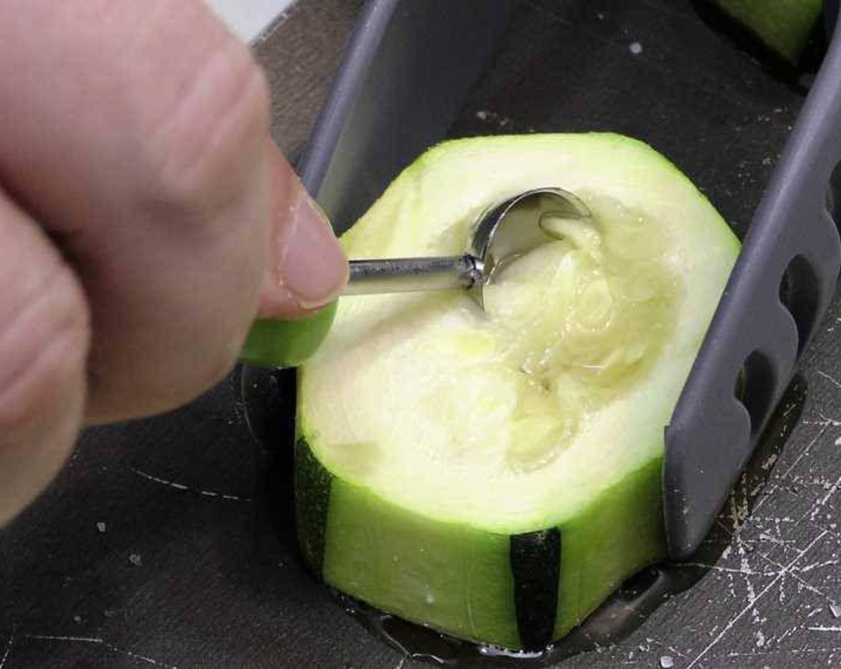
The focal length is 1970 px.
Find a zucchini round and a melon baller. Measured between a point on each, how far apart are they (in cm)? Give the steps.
Zucchini round: pixel (509, 390), depth ~ 25.4 cm
Melon baller: pixel (482, 250), depth ~ 26.0 cm
Difference in the image plane ~ 1.9 cm
Depth difference = 26.0 - 25.4 = 0.6 cm
Straight-line distance = sqrt(difference in the image plane**2 + depth difference**2) = sqrt(1.9**2 + 0.6**2) = 2.0 cm
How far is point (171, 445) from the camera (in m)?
0.281
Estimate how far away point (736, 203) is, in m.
0.293
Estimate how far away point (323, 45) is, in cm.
31.5
